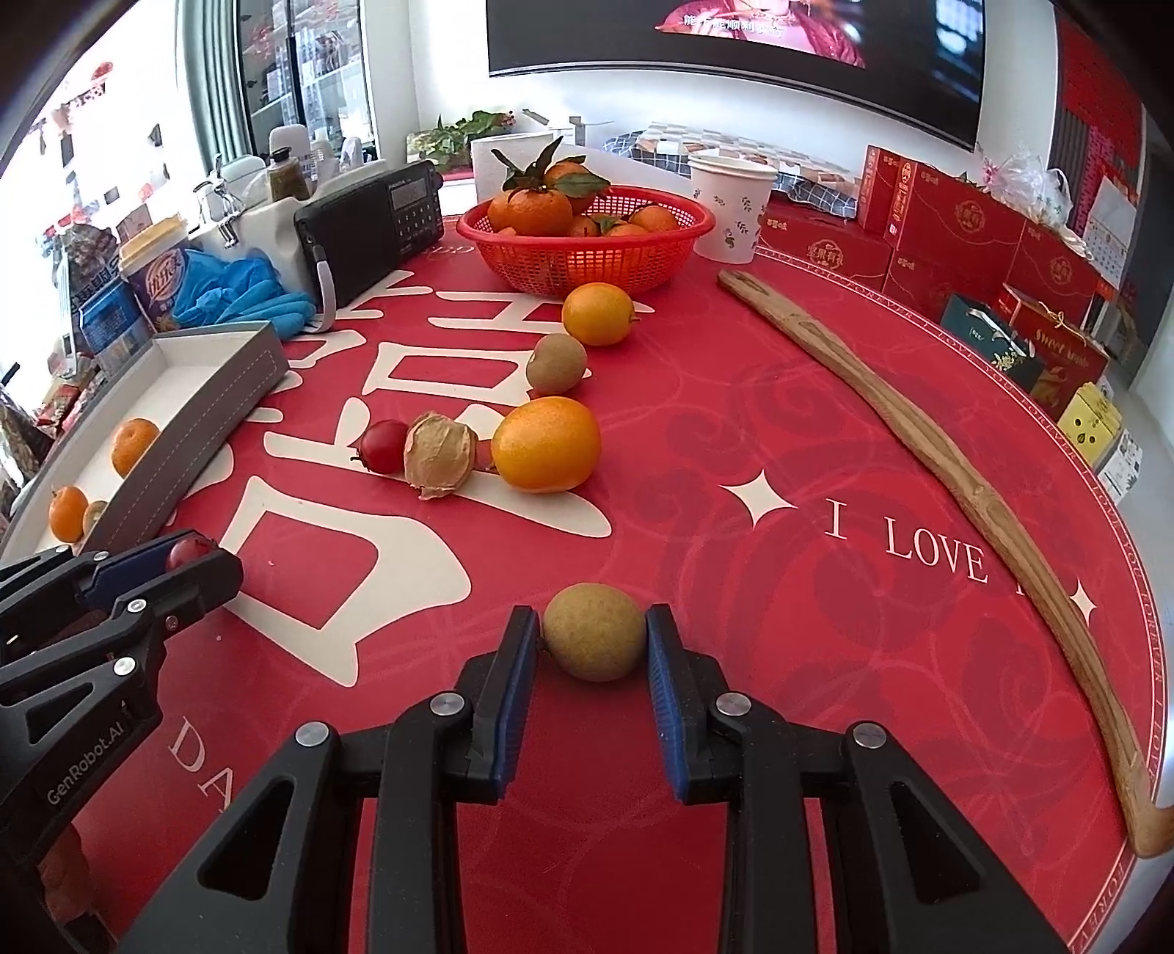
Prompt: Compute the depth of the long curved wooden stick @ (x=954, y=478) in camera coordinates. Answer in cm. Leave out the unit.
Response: 15.6

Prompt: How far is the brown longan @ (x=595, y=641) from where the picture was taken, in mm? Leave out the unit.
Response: 104

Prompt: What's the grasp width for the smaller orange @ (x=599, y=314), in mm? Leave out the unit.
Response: 36

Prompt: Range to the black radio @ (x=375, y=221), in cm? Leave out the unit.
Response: 27.5

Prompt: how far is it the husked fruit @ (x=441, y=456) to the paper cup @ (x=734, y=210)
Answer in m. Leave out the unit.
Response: 0.287

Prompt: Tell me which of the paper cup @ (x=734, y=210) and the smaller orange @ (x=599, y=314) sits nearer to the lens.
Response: smaller orange

